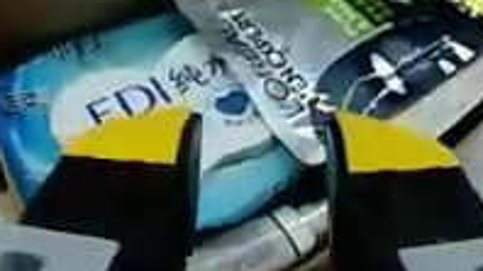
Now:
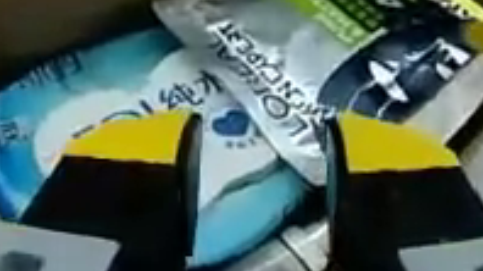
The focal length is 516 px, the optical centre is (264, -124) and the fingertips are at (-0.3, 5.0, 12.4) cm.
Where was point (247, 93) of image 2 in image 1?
[250, 76]
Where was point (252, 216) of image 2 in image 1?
[245, 188]
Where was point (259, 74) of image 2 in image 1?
[264, 59]
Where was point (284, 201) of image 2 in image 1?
[276, 178]
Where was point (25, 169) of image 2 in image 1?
[41, 135]
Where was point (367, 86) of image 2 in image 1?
[367, 77]
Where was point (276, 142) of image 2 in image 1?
[273, 122]
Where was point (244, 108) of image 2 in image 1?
[245, 90]
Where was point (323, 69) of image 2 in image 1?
[325, 58]
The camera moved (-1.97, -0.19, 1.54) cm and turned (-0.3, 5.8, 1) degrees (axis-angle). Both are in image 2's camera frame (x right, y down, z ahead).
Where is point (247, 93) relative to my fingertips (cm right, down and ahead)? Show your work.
In image 1: (250, 76)
Lens distortion: significant, but it mostly cancels in the depth
Without the rotation = (250, 76) rotated by (0.3, -5.8, -1) degrees = (201, 75)
Shift in x = 201 - 247 = -46 px
Pixels from centre = 201 - 264 = -63 px
Depth = (focal length × move right - pixels from centre × move ahead) / shift = (516 × (-1.97) - (-63) × 1.54) / (-46) = (-1016.52 - (-97.02)) / (-46) = -919.5 / (-46) = 20.0 cm
Right of the camera ≈ -0.7 cm
Down from the camera ≈ 9.0 cm
Offset = (right, down, depth) - fingertips = (-0.7, 9.0, 20.0) - (-0.3, 5.0, 12.4) = (-0.4, 4.0, 7.6) cm
Would the fingertips close on that exact spot? no
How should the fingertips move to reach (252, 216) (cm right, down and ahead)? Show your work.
In image 1: (245, 188)
Lens distortion: significant, but it mostly cancels in the depth
Without the rotation = (245, 188) rotated by (0.3, -5.8, -1) degrees = (198, 188)
Shift in x = 198 - 252 = -54 px
Pixels from centre = 198 - 264 = -66 px
Depth = (focal length × move right - pixels from centre × move ahead) / shift = (516 × (-1.97) - (-66) × 1.54) / (-54) = (-1016.52 - (-101.64)) / (-54) = -914.88 / (-54) = 16.9 cm
Right of the camera ≈ -0.5 cm
Down from the camera ≈ 13.2 cm
Offset = (right, down, depth) - fingertips = (-0.5, 13.2, 16.9) - (-0.3, 5.0, 12.4) = (-0.2, 8.2, 4.5) cm
Would the fingertips close on that exact spot? no
